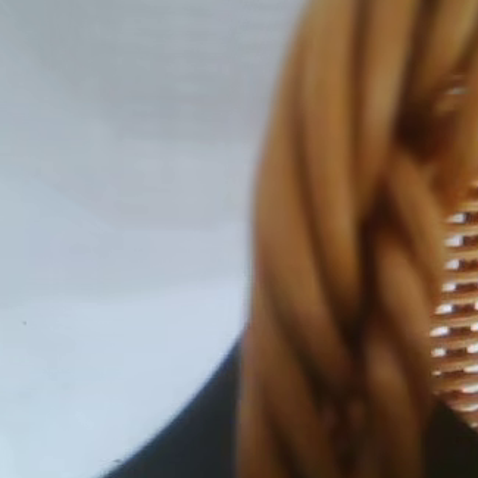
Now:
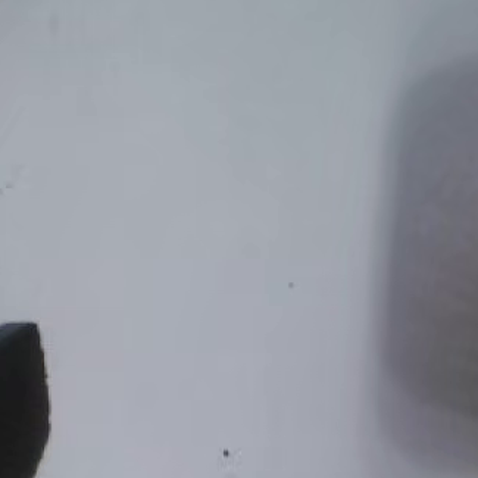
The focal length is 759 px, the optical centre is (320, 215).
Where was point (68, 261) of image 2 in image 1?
out of view
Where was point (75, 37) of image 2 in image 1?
out of view
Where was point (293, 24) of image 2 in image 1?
out of view
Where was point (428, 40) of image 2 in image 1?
out of view
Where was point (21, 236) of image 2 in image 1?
out of view
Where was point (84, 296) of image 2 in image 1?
out of view
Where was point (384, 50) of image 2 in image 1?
out of view
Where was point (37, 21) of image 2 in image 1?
out of view
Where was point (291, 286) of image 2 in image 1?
out of view
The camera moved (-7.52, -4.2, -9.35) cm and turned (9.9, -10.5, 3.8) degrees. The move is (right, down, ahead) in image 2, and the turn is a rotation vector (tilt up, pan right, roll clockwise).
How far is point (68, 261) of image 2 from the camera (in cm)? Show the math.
Same point in image 1: out of view, so can't triangulate
Depth ≈ 28.4 cm
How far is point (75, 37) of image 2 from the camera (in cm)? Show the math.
Same point in image 1: out of view, so can't triangulate
Depth ≈ 26.7 cm
